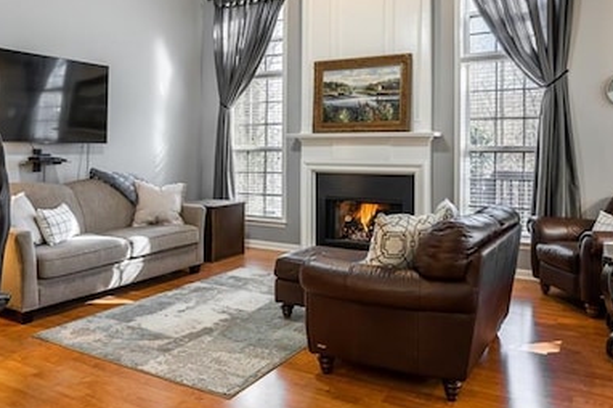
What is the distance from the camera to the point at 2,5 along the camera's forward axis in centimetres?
452

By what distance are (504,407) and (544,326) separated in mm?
1425

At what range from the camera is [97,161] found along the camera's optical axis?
18.4ft

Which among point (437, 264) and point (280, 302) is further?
point (280, 302)

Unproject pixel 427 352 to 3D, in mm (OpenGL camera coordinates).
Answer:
(593, -725, -2766)

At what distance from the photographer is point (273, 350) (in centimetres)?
339

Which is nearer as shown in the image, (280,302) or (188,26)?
(280,302)

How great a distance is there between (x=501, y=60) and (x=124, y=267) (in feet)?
13.3

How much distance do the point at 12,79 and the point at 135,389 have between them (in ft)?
10.2

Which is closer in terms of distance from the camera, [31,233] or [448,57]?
[31,233]

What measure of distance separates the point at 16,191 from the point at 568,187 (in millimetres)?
4820

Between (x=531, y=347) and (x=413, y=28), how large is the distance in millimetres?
3334

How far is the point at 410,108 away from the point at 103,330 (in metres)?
3.59

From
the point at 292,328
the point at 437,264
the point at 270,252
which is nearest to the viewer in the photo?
the point at 437,264

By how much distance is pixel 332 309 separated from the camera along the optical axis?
2947mm

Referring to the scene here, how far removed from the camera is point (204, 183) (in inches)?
278

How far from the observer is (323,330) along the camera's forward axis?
3.00m

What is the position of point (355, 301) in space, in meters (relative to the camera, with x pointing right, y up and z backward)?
(0.25, -0.50, -2.86)

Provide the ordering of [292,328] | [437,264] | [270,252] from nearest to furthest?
[437,264], [292,328], [270,252]

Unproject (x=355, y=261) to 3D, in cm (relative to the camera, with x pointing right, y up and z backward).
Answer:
(30, -35, -340)

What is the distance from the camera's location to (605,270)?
3.57 metres

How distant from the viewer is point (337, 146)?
5962mm

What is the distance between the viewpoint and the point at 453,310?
2.66 metres
